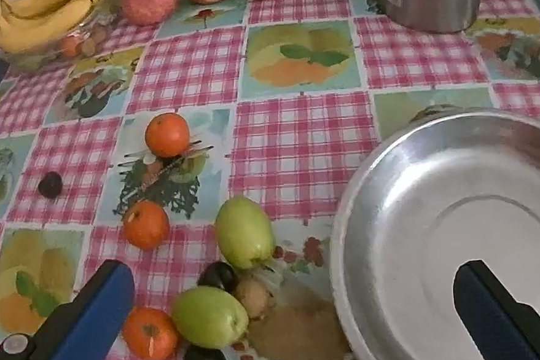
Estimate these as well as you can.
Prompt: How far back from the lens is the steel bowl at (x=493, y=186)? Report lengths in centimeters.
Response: 26.8

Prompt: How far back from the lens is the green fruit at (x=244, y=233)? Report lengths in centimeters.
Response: 23.8

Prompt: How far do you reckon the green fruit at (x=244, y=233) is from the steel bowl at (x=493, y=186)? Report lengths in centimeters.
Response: 19.4

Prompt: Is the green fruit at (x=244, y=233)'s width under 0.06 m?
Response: Yes.

